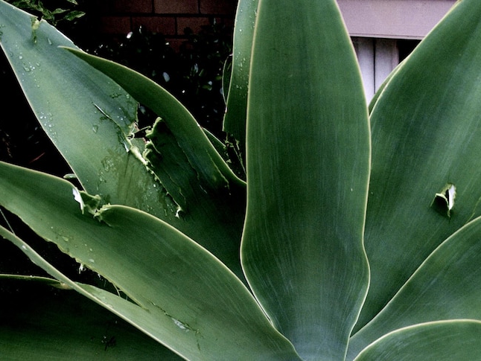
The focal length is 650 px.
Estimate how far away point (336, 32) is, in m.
1.062
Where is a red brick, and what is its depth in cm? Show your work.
Position in the image: (155, 24)
Edge pixels: (132, 20), (174, 27)
Size in the image = √((174 - 132)² + (27 - 20)²) = 43 px
Physical size ≈ 20.9 cm
Depth = focal length · physical size / size in the image = 650 · 20.9 / 43 = 315.9 cm
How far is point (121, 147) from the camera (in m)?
1.232
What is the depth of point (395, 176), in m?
1.226
